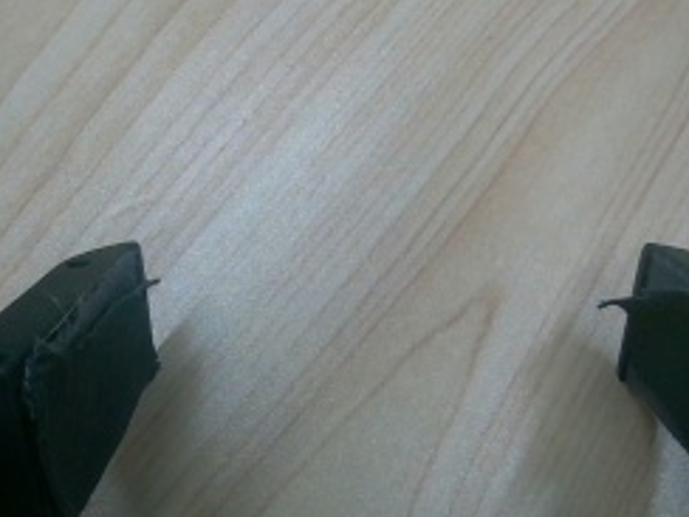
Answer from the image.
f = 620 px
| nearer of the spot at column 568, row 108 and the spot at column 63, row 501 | spot at column 63, row 501 |
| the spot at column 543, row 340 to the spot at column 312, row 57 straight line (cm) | 7.6 |
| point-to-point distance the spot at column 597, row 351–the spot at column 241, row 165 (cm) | 7.4 |
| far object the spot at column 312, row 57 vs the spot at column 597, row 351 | spot at column 312, row 57 |
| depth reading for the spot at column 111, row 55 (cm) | 13.4 |
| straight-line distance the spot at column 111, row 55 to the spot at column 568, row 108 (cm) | 9.8 |
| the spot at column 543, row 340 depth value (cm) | 10.5 |
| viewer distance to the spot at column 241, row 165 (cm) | 12.1 |
